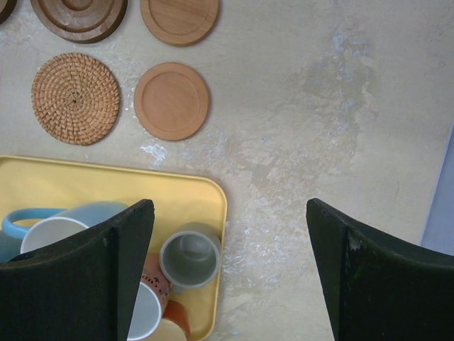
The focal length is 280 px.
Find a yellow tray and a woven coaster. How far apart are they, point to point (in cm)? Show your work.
Yellow tray: at (32, 182), depth ≈ 34.9 cm
Woven coaster: at (74, 89), depth ≈ 33.0 cm
Offset in the image plane ≈ 13.0 cm
Depth offset = 34.9 − 33.0 = 1.9 cm
Distance = √(offset in the image plane² + depth offset²) = √(13.0² + 1.9²) = 13.1 cm
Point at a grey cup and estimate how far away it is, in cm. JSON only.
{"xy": [189, 256], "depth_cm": 35.0}
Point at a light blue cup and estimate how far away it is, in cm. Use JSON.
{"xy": [60, 223], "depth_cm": 25.7}
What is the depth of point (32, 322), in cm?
6.3
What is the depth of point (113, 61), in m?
0.33
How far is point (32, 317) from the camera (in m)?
0.06
